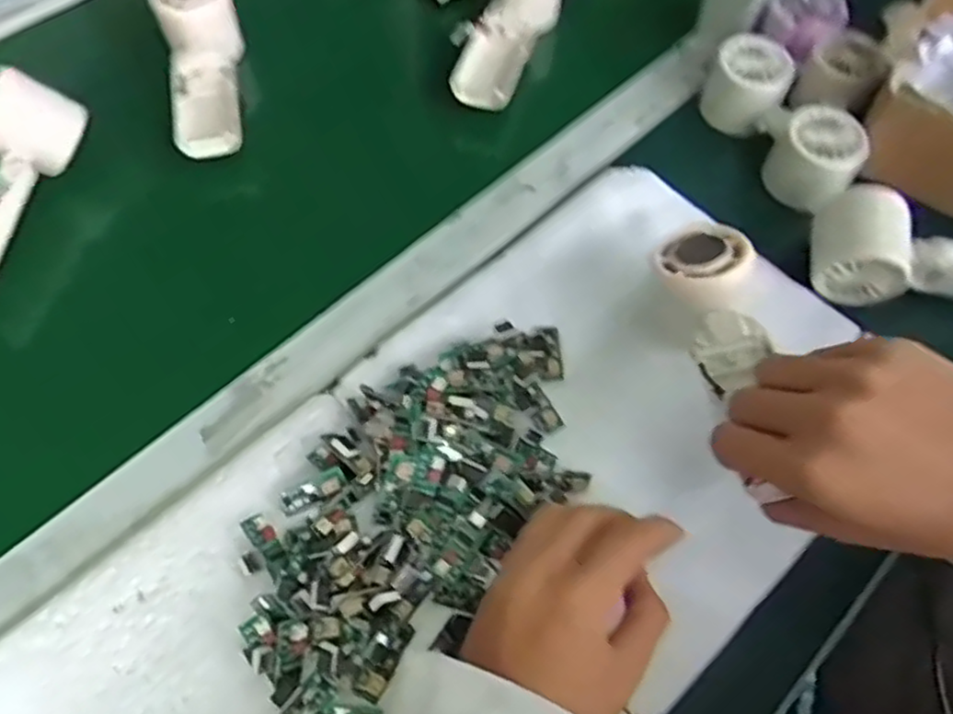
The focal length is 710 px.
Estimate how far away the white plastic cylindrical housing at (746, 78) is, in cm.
54.2
